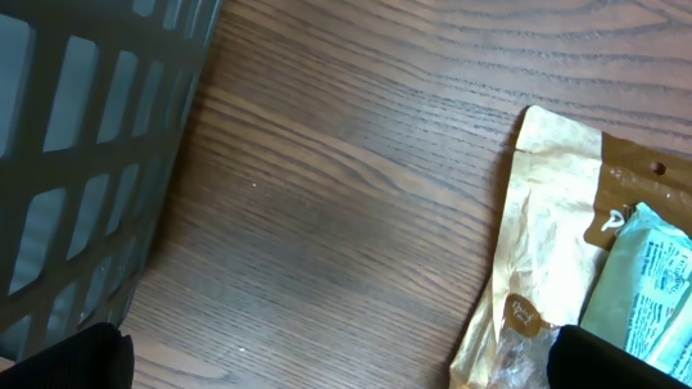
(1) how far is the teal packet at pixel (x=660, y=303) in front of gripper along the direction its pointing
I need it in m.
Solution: 0.081
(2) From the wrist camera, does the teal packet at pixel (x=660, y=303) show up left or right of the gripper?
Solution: right
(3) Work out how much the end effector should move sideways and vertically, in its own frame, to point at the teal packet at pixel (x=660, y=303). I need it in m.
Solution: right 0.156, down 0.054
